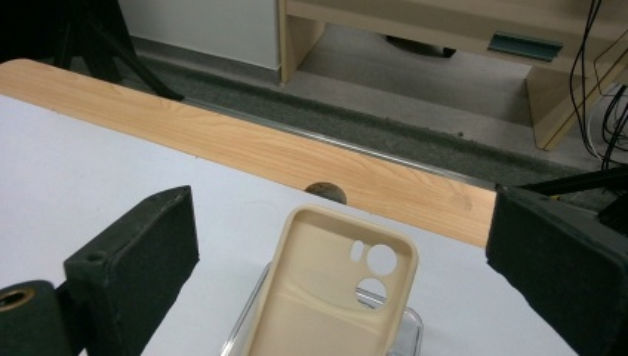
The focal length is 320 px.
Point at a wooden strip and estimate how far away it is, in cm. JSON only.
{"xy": [425, 200], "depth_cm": 36.1}
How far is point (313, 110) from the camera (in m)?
1.45
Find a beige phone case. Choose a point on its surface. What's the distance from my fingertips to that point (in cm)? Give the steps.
Where the fingertips would meet: at (338, 202), depth ≈ 11.2 cm
Beige phone case: at (313, 321), depth ≈ 19.3 cm
Ahead = object depth - fingertip depth = 19.3 - 11.2 = 8.1 cm
Right of the fingertips ≈ -0.9 cm
Down from the fingertips ≈ 7.8 cm
Total distance = √(ahead² + right² + down²) = √(8.1² + (-0.9)² + 7.8²) = 11.3 cm
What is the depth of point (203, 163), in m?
0.35
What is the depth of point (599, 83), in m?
1.07
